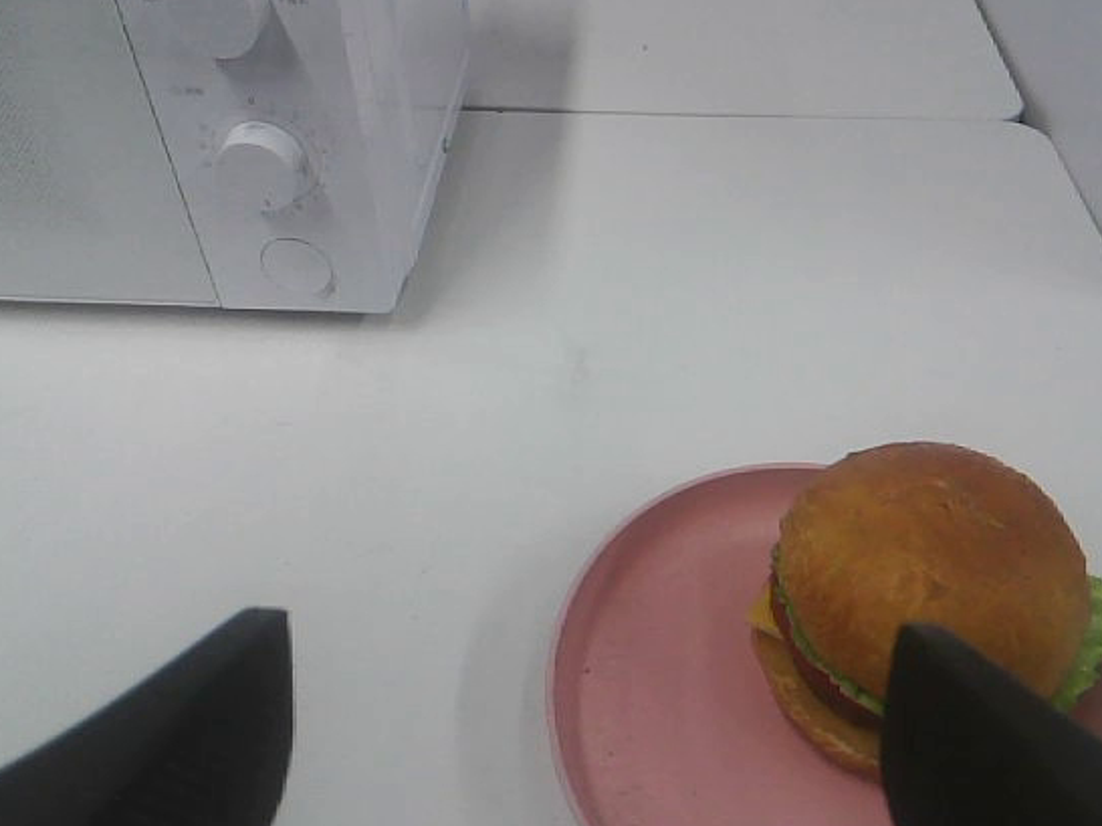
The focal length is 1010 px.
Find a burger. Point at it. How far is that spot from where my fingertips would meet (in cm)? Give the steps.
Where the fingertips would meet: pixel (602, 686), depth ≈ 12.0 cm
Burger: pixel (933, 600), depth ≈ 30.8 cm
Ahead = object depth - fingertip depth = 30.8 - 12.0 = 18.8 cm
Right of the fingertips ≈ 10.1 cm
Down from the fingertips ≈ 2.2 cm
Straight-line distance = √(ahead² + right² + down²) = √(18.8² + 10.1² + 2.2²) = 21.5 cm
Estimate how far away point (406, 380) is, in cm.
50.7
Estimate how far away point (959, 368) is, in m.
0.509
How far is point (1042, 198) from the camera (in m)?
0.610
